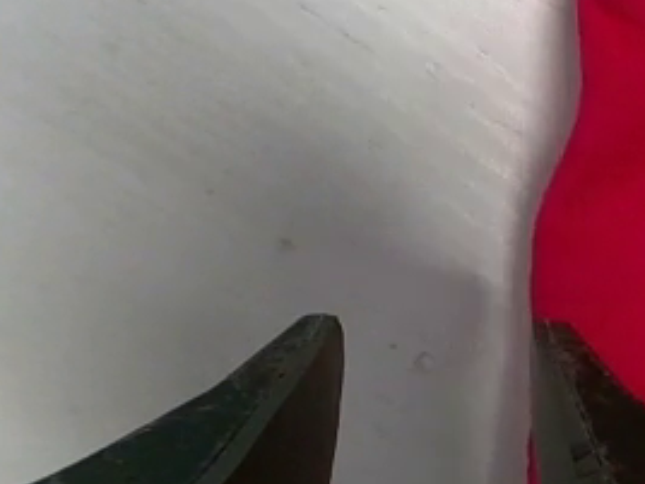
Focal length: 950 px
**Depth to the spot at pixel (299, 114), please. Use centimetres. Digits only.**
17.4

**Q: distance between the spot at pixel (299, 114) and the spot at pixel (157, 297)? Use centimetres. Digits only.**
4.5

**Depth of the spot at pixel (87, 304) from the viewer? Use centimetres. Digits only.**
19.0

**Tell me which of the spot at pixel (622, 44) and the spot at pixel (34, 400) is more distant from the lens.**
spot at pixel (34, 400)

